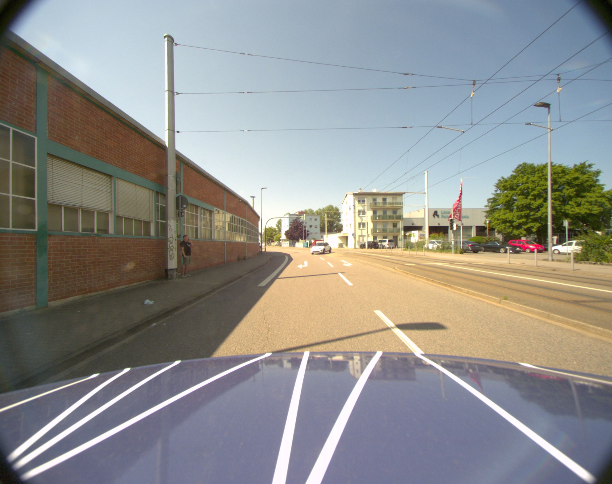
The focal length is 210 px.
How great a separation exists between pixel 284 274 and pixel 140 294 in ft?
21.1

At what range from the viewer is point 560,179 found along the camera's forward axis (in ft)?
85.2

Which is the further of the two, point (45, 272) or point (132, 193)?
point (132, 193)

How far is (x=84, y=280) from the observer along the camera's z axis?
5.42 m

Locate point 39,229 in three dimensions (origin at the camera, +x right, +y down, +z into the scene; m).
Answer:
(-5.62, -0.32, 4.50)

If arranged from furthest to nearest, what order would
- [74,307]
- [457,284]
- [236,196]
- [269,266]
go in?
[236,196] > [269,266] > [457,284] > [74,307]

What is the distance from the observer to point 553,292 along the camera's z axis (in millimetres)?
6126

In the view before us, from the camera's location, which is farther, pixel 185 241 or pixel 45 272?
pixel 185 241

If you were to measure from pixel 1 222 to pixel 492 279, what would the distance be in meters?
13.6

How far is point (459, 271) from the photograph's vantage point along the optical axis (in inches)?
410

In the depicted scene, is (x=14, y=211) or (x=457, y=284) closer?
(x=14, y=211)

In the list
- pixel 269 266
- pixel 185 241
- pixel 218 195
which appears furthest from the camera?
pixel 269 266

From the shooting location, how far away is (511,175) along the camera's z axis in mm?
30898

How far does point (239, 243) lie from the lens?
17537mm

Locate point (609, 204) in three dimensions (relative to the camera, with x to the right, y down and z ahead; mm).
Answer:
(35823, -4697, 25447)

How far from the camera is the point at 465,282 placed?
25.6 feet

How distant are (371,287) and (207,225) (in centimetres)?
1078

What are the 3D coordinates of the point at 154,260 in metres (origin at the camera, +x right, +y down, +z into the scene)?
(-5.61, 0.58, 7.89)

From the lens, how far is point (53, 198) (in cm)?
482

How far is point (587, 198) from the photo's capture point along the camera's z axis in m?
24.5

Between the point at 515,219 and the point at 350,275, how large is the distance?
3226 centimetres

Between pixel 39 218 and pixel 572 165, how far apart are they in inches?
1901

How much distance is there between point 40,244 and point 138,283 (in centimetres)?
289
